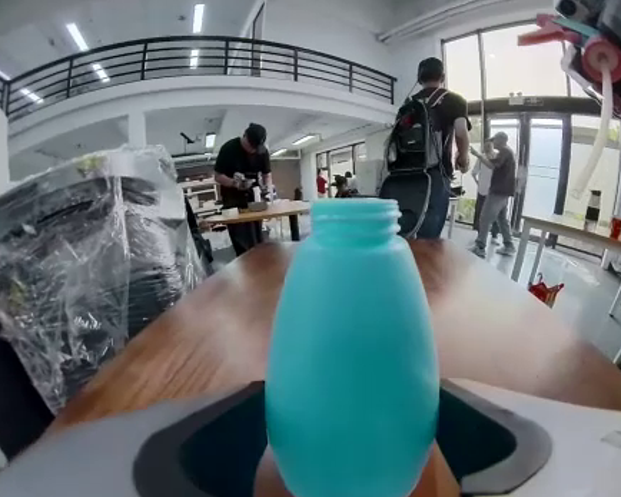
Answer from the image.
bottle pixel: <355, 377>
